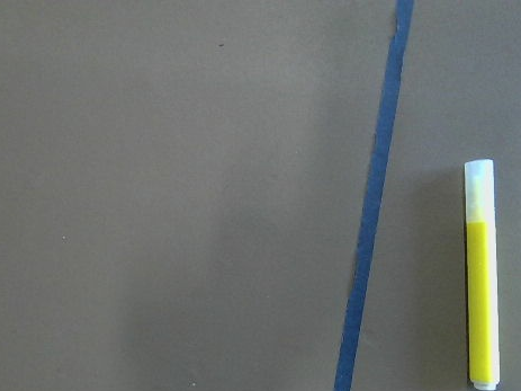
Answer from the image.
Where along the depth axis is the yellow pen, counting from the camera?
30.2 cm
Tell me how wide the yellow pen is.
1.7 cm
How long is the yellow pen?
13.3 cm
